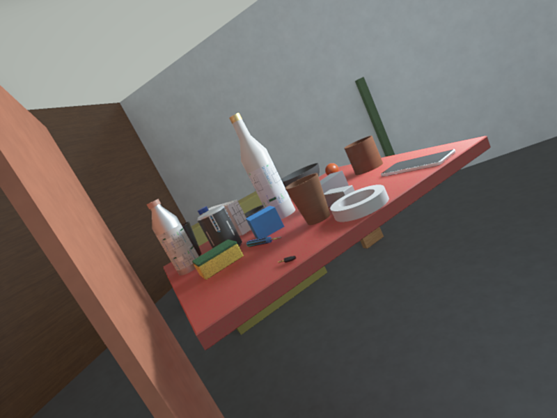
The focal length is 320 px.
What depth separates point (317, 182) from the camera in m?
0.68

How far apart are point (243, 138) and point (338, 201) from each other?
32.5 centimetres

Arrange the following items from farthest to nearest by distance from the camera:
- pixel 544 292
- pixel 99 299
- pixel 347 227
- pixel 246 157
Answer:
pixel 544 292
pixel 246 157
pixel 347 227
pixel 99 299

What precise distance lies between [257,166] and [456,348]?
118.5 centimetres

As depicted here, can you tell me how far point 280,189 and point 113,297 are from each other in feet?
1.62

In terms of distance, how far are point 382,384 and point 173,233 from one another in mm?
1134

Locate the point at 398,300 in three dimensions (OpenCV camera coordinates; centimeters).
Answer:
(68.2, 52.0, 184.2)

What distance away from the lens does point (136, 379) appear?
42.5 centimetres

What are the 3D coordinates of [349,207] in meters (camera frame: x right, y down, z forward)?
(0.134, -0.003, 0.613)

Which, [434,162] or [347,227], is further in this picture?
[434,162]

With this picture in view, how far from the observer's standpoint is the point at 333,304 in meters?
2.11

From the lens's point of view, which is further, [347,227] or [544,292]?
[544,292]

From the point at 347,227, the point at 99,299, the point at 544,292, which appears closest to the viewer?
the point at 99,299

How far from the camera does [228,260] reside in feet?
2.30

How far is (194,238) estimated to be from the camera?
3.014 ft

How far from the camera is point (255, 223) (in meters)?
0.77

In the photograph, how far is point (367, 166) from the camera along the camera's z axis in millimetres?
927

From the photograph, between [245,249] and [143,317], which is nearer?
[143,317]

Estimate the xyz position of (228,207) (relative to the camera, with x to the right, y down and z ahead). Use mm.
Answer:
(-140, -5, 897)

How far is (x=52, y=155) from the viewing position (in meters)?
0.73

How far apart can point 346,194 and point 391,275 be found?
159.2cm

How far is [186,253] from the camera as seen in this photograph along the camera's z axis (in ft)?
2.63

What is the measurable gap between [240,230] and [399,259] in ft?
5.49
